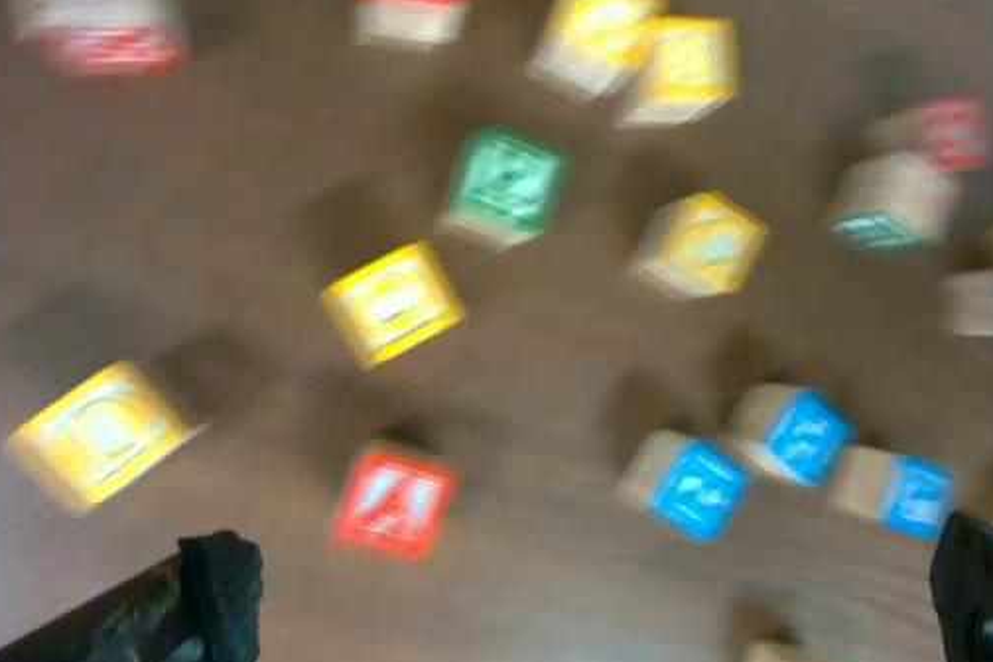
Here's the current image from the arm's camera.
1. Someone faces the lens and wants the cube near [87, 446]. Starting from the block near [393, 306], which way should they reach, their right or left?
right
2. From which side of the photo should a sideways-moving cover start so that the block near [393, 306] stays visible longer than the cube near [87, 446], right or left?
left
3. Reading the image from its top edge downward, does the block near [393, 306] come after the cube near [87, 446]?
no
